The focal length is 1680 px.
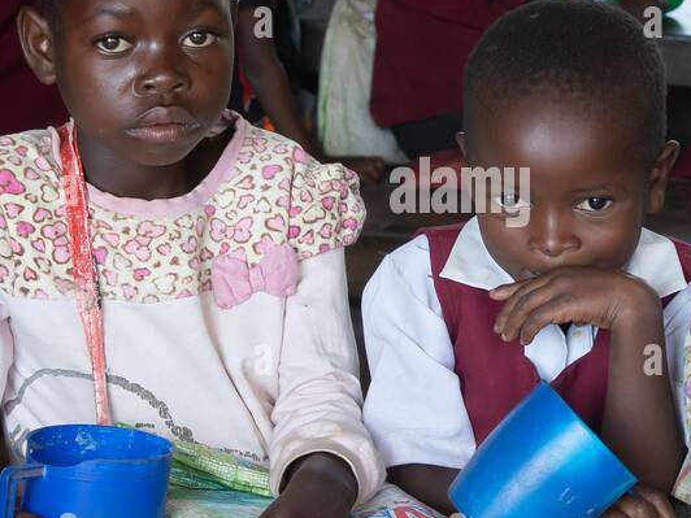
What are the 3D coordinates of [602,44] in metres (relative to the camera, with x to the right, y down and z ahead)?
(0.31, -0.26, 2.01)

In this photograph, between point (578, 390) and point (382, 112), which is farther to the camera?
point (382, 112)

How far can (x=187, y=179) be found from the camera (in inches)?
83.6

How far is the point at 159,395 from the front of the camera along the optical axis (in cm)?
207

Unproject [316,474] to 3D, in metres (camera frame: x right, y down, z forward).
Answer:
(-0.03, 0.24, 1.89)

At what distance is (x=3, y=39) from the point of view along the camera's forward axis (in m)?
3.94

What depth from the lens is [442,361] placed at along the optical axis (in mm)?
2064

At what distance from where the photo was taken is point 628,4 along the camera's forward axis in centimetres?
402

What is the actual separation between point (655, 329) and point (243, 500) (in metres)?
0.52

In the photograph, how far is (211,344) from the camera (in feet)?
6.81

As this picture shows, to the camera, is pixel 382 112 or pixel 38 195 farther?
pixel 382 112

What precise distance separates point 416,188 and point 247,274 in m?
1.56

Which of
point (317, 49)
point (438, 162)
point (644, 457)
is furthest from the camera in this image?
point (317, 49)

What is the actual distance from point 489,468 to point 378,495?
262mm

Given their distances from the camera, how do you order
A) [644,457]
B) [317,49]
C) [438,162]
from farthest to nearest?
[317,49], [438,162], [644,457]

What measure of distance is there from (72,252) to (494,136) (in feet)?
1.72

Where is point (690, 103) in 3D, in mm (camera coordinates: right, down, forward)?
(851, -385, 4107)

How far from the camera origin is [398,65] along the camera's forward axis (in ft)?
12.8

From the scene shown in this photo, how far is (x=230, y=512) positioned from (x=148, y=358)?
0.81 feet

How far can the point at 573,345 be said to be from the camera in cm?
205

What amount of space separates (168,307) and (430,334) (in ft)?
1.05

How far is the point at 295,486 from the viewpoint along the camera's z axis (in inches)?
73.2

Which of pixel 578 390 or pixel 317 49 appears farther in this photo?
pixel 317 49
